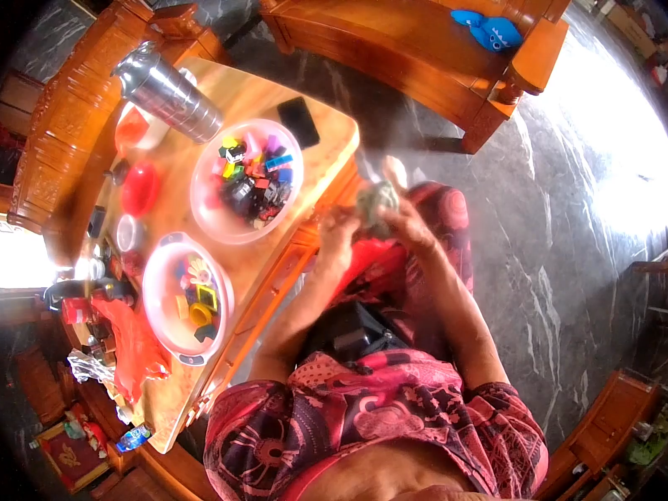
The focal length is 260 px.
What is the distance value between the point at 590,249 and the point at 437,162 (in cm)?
113.5

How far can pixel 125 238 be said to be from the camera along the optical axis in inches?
23.87

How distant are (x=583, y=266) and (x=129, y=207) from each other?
220.2 centimetres

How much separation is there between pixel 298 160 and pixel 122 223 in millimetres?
617

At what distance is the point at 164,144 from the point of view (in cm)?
68.2

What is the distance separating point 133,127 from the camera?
654 millimetres

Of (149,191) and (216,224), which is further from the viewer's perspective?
(149,191)

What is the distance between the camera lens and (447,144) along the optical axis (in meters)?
1.079

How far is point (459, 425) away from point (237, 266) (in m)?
0.574

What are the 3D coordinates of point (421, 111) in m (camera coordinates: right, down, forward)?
(0.437, -0.713, 1.119)

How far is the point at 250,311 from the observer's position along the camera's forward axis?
0.869 metres

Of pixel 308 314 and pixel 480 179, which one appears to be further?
pixel 480 179

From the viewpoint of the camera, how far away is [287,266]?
2.912 feet

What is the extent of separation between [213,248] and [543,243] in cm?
141.9

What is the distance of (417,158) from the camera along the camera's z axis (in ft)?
3.656

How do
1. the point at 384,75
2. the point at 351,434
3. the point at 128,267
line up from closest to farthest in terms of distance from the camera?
the point at 351,434 < the point at 128,267 < the point at 384,75

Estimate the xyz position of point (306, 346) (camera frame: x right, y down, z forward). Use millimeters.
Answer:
(-48, 163, 415)

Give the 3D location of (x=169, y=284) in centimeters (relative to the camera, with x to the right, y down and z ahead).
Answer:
(-43.5, 8.8, 57.4)

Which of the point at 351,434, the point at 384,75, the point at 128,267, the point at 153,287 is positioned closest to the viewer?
the point at 351,434

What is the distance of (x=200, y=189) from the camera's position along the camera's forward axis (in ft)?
1.798

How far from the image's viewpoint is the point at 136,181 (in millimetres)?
673

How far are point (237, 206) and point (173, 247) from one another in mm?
189

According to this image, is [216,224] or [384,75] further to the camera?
[384,75]
